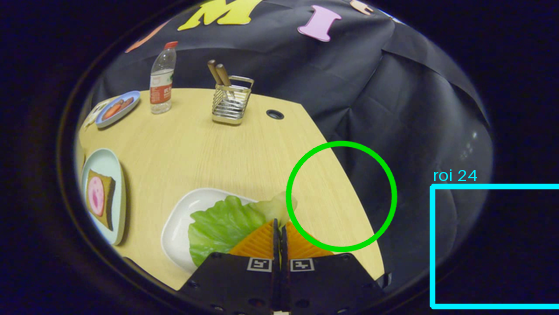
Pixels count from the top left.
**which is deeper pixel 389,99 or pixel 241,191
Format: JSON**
{"estimate": "pixel 389,99"}

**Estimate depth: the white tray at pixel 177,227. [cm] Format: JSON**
{"estimate_cm": 11.0}

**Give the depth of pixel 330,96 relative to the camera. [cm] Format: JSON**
{"estimate_cm": 64.3}

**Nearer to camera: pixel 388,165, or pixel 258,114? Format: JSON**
{"estimate": "pixel 258,114"}

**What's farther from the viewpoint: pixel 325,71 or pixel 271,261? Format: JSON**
{"estimate": "pixel 325,71"}

